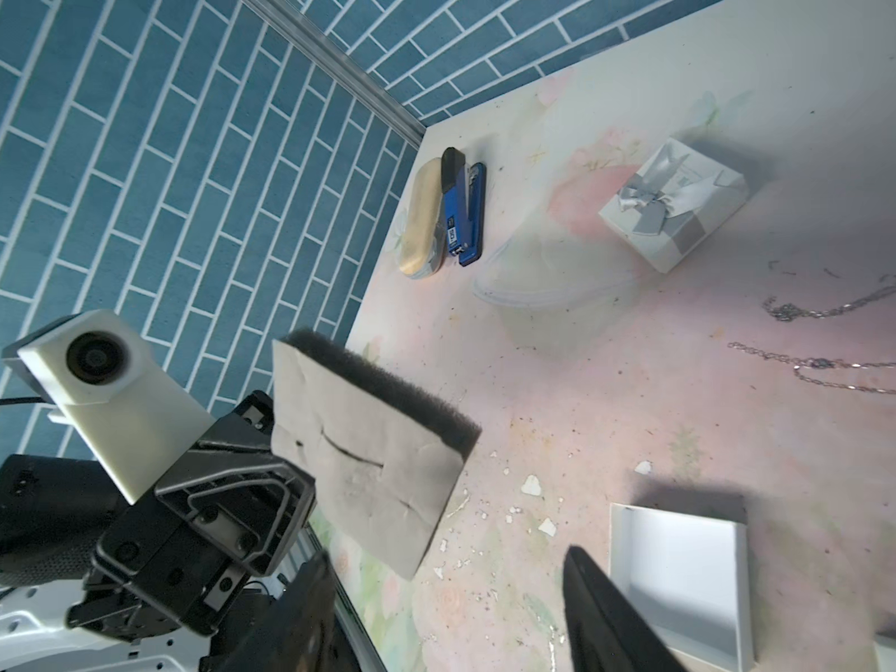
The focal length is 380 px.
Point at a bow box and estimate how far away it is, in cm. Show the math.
Location: (677, 199)
Opposite edges: (641, 167), (710, 233)
Size in the image = √((710 - 641)² + (233 - 167)²) = 95 px
True size ≈ 7.5 cm
Depth = focal length · true size / size in the image = 380 · 7.5 / 95 = 30.0 cm
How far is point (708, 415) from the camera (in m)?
0.267
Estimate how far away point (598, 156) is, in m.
0.406
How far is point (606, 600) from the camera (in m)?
0.077
